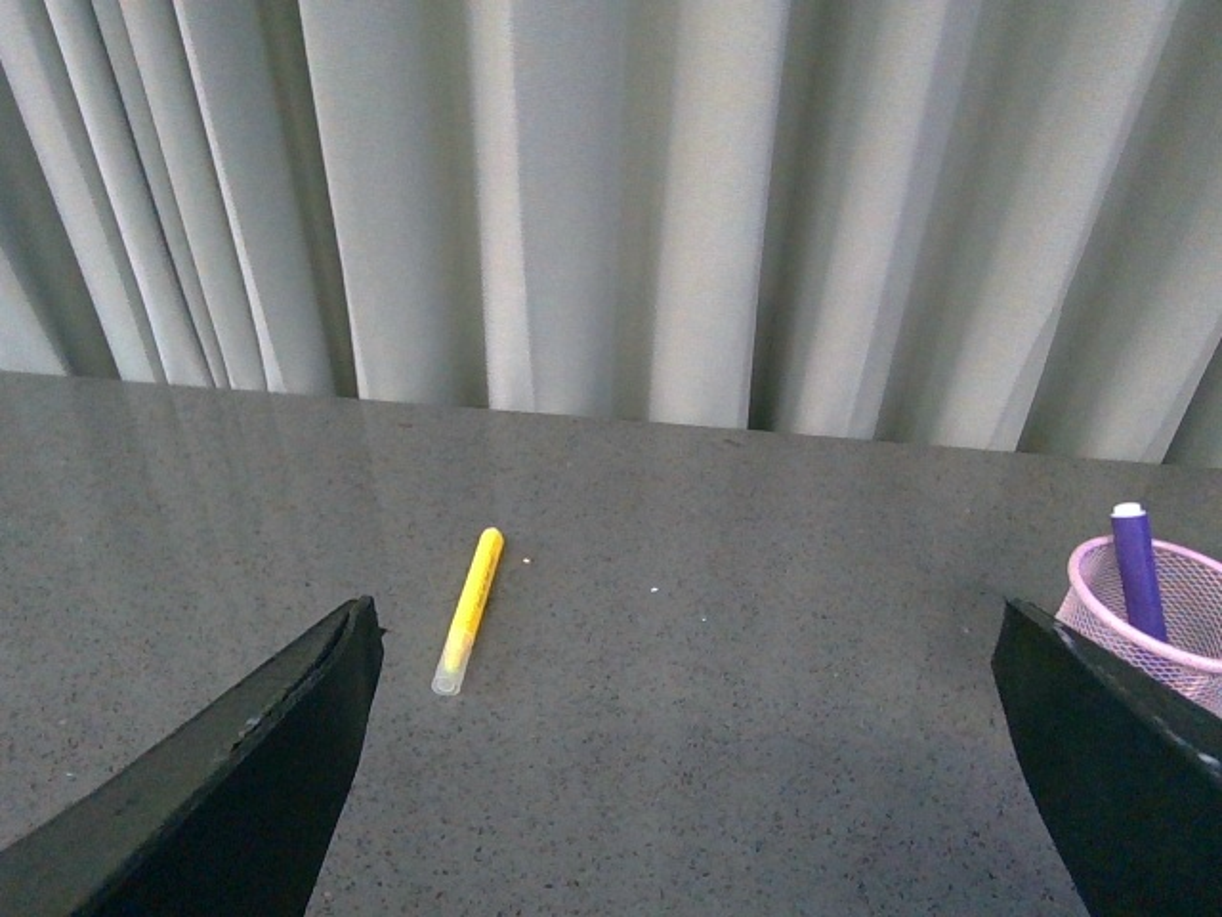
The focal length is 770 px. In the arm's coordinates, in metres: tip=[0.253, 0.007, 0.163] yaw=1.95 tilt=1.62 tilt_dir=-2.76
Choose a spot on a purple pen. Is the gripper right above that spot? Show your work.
Purple pen: at (1131, 524)
Where the gripper would land: below the image
Gap right in the image ≈ 0.251 m
Gap up in the image ≈ 0.237 m
Image right, in the arm's axes = (cos(yaw), sin(yaw)) = (cos(1.95), sin(1.95)) = (-0.370, 0.929)
Image up, in the arm's axes = (-sin(yaw), cos(yaw)) = (-0.929, -0.370)
Move = gap right * image right + gap up * image up = 0.251 * (-0.370, 0.929) + 0.237 * (-0.929, -0.370) = (-0.313, 0.145) m
New position = tip + move = (0.253, 0.007) + (-0.313, 0.145) = (-0.060, 0.152) m
Distance to move = sqrt((-0.313)^2 + 0.145^2) = 0.345 m
Lined up (within 0.02 m)? 0.345 >= 0.02, so no
